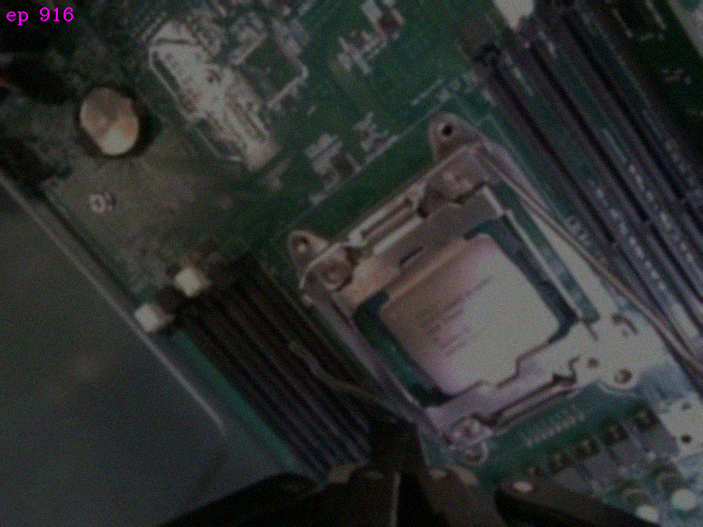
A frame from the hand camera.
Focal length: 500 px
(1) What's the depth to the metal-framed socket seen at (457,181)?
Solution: 0.143 meters.
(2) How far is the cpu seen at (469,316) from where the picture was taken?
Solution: 0.152 meters.
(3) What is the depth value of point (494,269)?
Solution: 0.146 meters.
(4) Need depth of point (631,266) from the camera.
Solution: 0.145 meters.
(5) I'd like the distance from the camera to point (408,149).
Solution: 0.149 meters.
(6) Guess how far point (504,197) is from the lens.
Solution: 0.145 meters.
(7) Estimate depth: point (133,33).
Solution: 0.153 meters.
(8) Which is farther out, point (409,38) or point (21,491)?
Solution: Point (409,38).
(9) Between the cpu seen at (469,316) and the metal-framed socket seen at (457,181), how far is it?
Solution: 0.041 meters.
